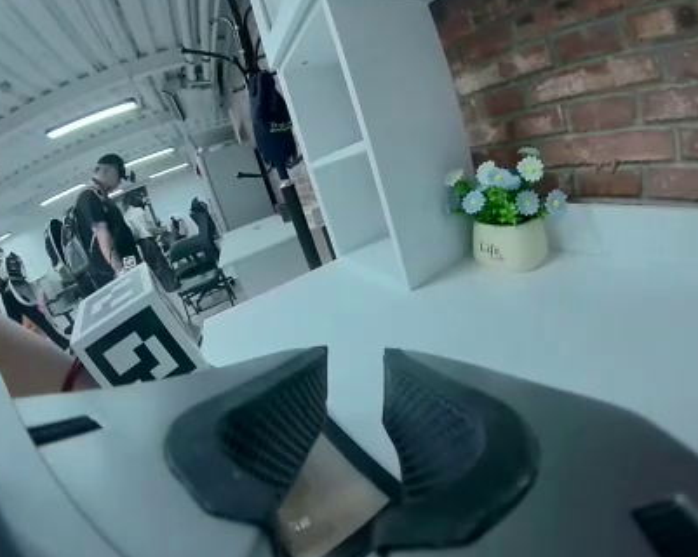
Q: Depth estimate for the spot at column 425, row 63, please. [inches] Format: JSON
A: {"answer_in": 13.6}
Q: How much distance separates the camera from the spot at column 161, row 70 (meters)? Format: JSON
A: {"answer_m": 1.978}
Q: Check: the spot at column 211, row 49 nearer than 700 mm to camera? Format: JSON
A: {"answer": false}
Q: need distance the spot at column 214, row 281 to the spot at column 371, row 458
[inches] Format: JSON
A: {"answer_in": 94.8}
